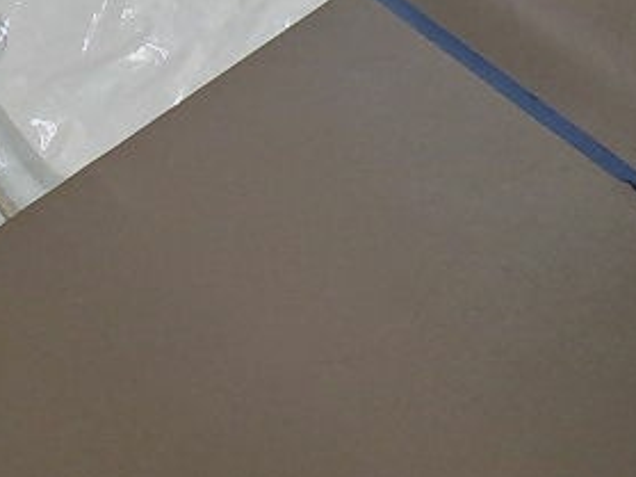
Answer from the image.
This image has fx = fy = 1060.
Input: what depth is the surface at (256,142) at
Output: roughly 0.567 m
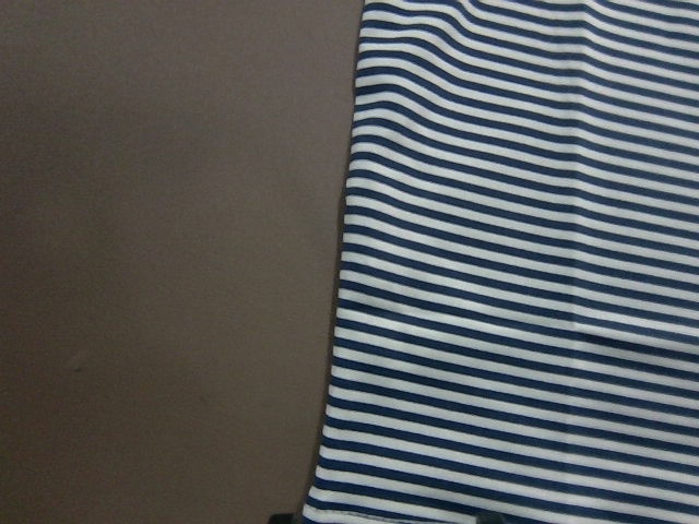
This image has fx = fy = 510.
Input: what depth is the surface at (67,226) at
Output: roughly 0.180 m
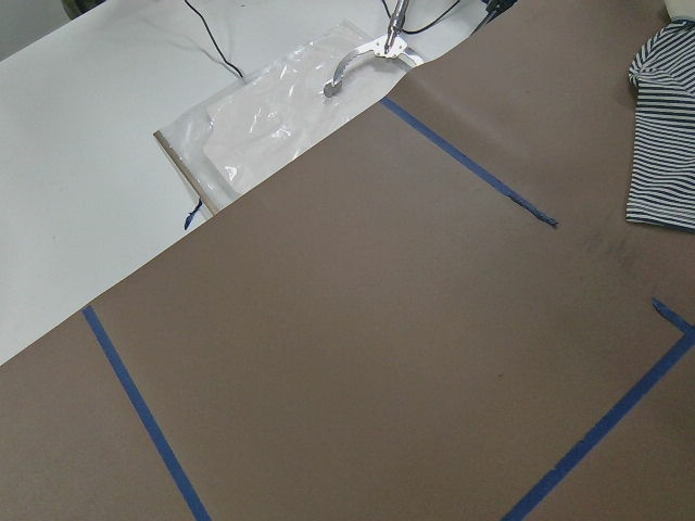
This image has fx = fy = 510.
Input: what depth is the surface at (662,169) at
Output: roughly 0.504 m
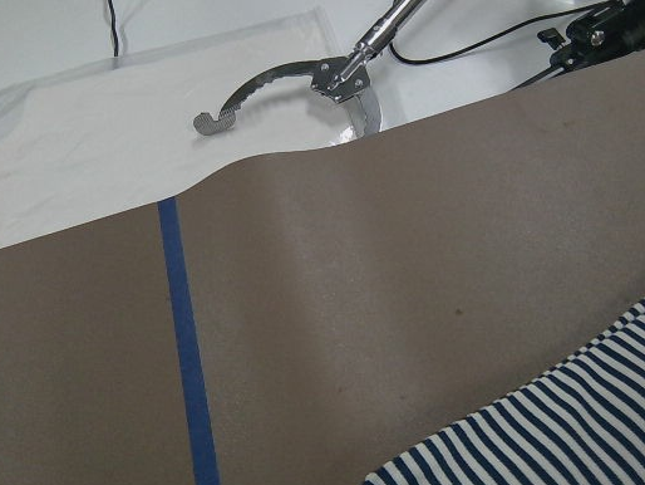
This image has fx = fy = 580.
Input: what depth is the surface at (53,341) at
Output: roughly 0.284 m
